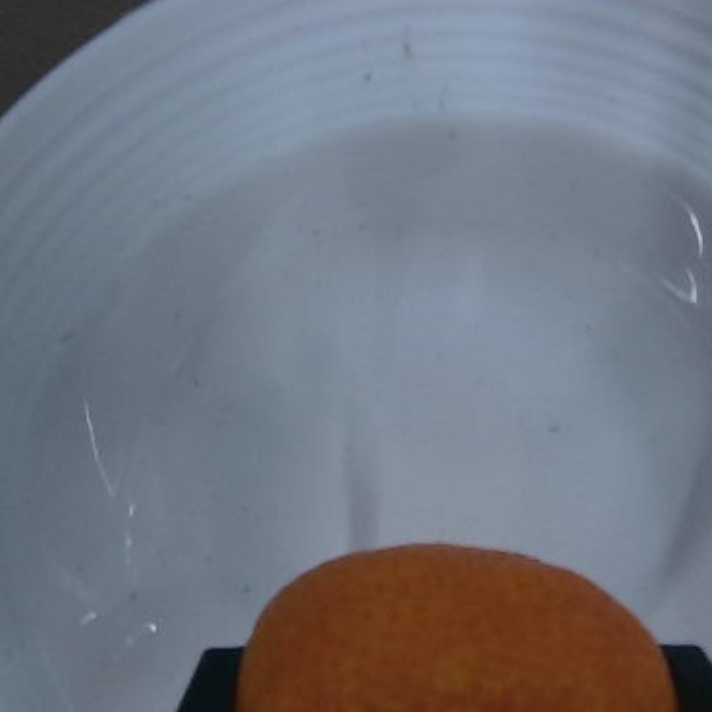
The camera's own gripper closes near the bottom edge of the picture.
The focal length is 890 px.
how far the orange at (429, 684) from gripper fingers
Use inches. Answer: 1.4
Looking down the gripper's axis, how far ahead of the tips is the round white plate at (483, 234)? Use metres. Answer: 0.008
